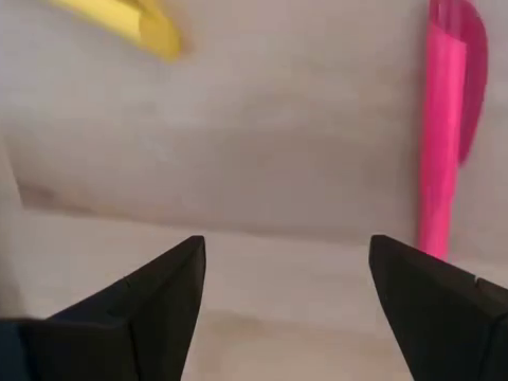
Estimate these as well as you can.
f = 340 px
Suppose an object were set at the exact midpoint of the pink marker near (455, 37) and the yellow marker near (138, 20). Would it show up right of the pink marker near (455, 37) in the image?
No.

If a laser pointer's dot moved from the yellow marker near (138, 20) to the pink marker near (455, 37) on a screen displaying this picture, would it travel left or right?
Right.

